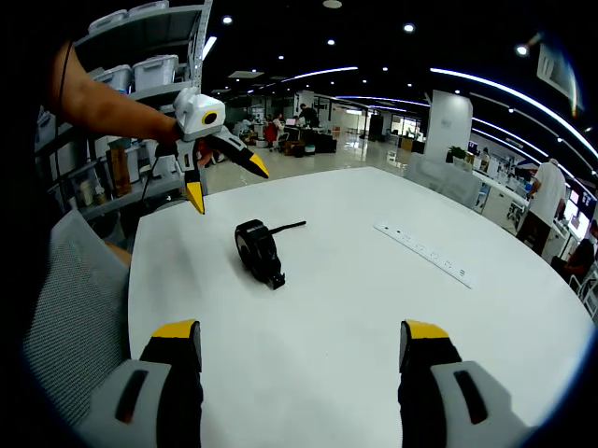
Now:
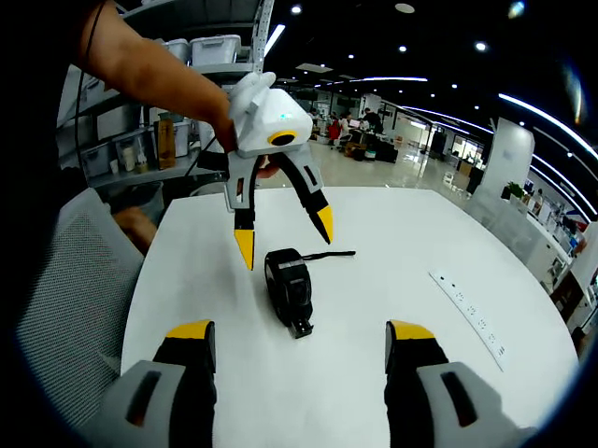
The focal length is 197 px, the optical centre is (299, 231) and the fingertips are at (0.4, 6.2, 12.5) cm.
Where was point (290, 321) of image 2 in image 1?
[266, 277]
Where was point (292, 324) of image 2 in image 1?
[269, 279]
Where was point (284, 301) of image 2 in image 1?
[257, 259]
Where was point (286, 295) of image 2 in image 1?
[258, 253]
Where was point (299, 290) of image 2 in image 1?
[266, 245]
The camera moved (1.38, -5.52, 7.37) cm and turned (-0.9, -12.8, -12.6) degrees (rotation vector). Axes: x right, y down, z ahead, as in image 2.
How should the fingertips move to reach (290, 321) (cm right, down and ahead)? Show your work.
In image 1: (266, 277)
Lens distortion: too large to triangulate
Depth by eye ≈ 23.2 cm
Right of the camera ≈ -1.1 cm
Down from the camera ≈ 11.4 cm
Offset = (right, down, depth) - fingertips = (-1.1, 11.4, 23.2) - (0.4, 6.2, 12.5) = (-1.5, 5.2, 10.7) cm
If I closed now, would that point be between the fingertips? no
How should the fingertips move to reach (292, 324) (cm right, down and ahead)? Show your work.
In image 1: (269, 279)
Lens distortion: too large to triangulate
Depth by eye ≈ 23.0 cm
Right of the camera ≈ -0.8 cm
Down from the camera ≈ 11.7 cm
Offset = (right, down, depth) - fingertips = (-0.8, 11.7, 23.0) - (0.4, 6.2, 12.5) = (-1.2, 5.5, 10.5) cm
If I closed now, would that point be between the fingertips? no
